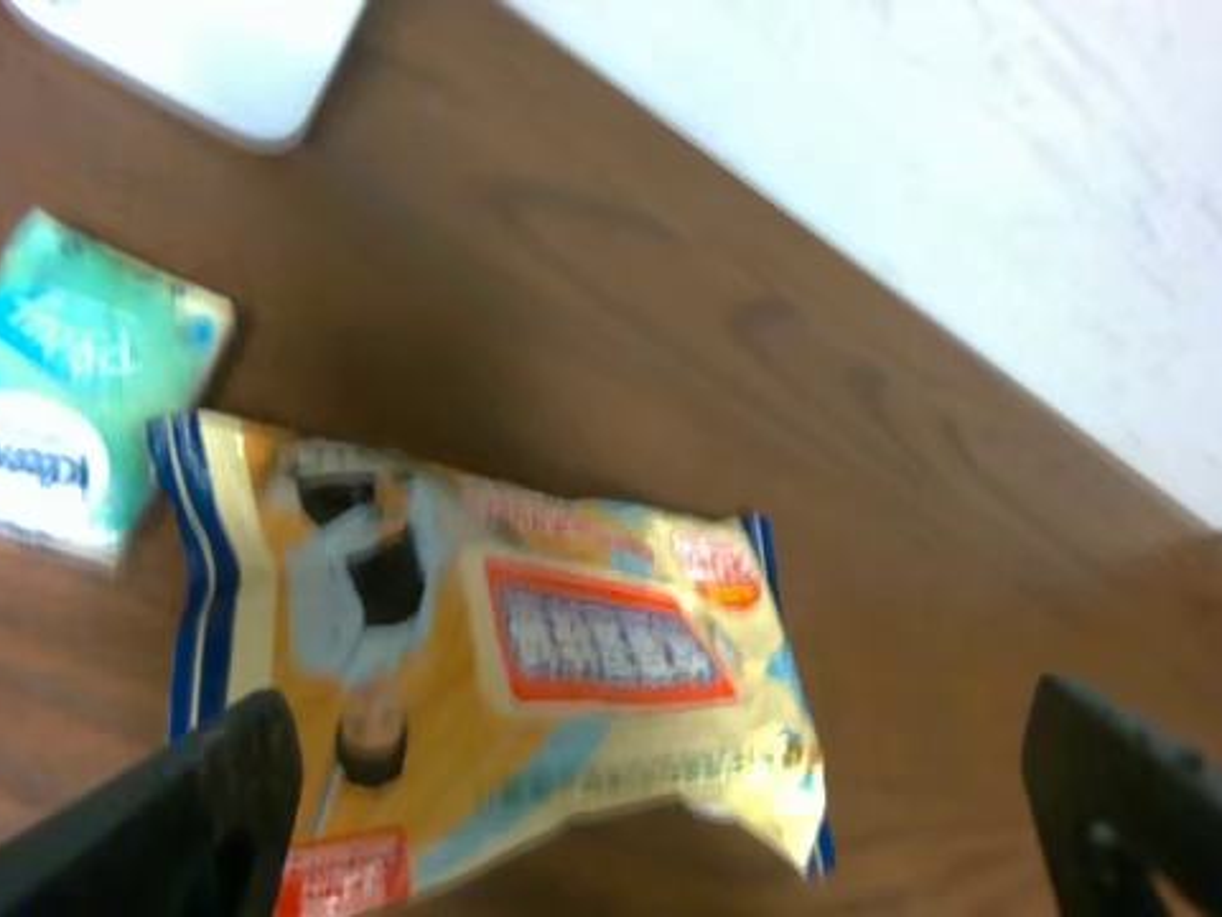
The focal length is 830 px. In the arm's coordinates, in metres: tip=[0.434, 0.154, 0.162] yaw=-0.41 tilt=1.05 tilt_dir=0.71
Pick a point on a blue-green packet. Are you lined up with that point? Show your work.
Blue-green packet: pixel (3, 449)
Where the gripper would land if it went straight down: (251, 815)
Gap right in the image ≈ -0.076 m
Gap up in the image ≈ 0.073 m
Image right, in the arm's axes = (cos(yaw), sin(yaw)) = (cos(-0.41), sin(-0.41)) = (0.917, -0.399)
Image up, in the arm's axes = (-sin(yaw), cos(yaw)) = (0.399, 0.917)
Move = gap right × image right + gap up × image up = -0.076 × (0.917, -0.399) + 0.073 × (0.399, 0.917) = (-0.041, 0.097) m
Target = tip + move = (0.434, 0.154) + (-0.041, 0.097) = (0.393, 0.251) m
Distance to move = √((-0.041)² + 0.097²) = 0.105 m
Lined up (within 0.02 m)? 0.105 ≥ 0.02, so no
